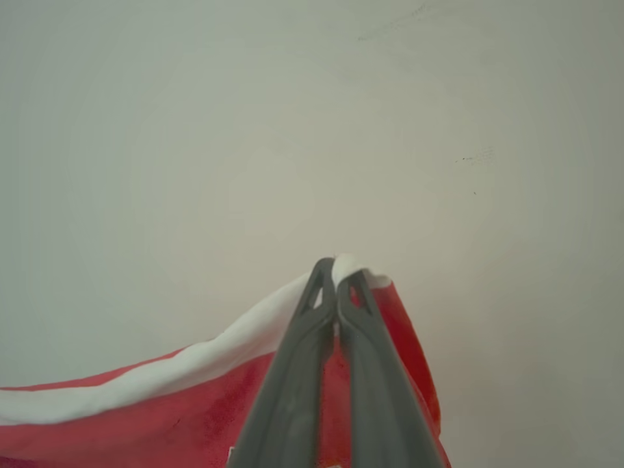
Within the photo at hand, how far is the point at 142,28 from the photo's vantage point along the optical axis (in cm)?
37.0

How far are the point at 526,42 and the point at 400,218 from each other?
18.4cm

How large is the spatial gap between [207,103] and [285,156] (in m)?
0.103

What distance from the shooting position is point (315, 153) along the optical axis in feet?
0.983

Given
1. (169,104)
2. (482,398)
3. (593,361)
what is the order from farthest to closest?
(169,104), (482,398), (593,361)

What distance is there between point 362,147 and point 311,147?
4.8 centimetres

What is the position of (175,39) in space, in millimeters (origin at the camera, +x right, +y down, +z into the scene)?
(-140, -200, 356)

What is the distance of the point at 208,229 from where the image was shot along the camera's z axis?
0.368 m

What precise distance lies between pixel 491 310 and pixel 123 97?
44.4 cm

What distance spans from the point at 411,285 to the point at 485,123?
0.498 ft

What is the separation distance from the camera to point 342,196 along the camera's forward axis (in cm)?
29.6

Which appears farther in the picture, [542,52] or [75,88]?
[75,88]

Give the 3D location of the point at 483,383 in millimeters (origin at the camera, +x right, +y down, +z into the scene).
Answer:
(163, 143, 277)

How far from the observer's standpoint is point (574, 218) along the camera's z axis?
0.225 metres

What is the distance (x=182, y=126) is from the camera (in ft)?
1.175

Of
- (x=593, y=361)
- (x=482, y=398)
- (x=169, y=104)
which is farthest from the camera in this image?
(x=169, y=104)

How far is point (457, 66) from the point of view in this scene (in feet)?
0.917

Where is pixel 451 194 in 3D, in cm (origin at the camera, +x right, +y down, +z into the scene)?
(11.8, -3.4, 26.1)

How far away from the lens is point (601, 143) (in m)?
0.217

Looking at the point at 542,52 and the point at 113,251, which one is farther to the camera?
the point at 113,251

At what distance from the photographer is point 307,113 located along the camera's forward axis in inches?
11.94

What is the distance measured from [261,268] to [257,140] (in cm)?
12.9

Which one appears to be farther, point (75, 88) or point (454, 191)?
point (75, 88)
